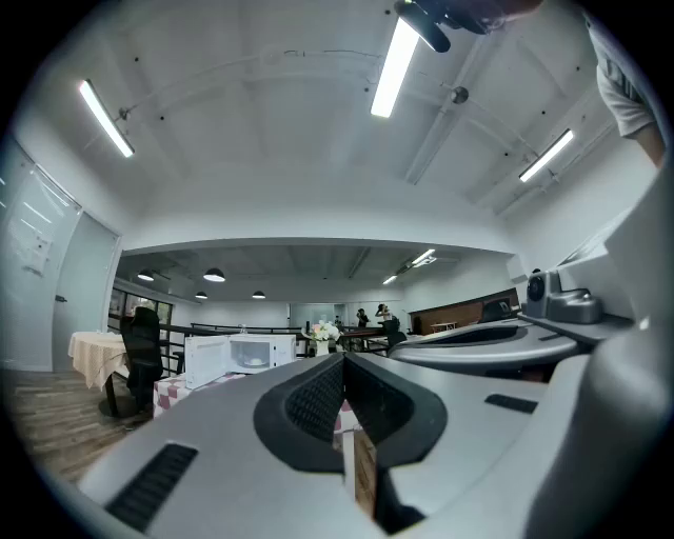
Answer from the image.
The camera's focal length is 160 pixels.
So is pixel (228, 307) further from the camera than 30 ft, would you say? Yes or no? No
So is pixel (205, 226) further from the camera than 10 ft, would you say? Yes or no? No
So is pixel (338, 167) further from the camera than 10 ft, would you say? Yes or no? No
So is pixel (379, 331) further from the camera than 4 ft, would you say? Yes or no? Yes
